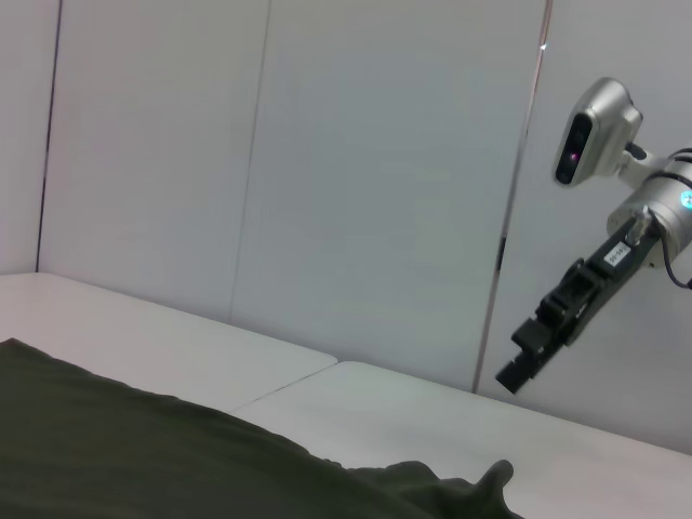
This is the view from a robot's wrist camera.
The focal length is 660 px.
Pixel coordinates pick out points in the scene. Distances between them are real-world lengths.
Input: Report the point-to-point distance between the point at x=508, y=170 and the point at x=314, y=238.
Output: 28.1cm
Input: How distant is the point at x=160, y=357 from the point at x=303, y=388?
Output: 17.7cm
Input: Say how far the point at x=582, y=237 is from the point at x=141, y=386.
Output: 52.9cm
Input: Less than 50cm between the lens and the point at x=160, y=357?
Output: no
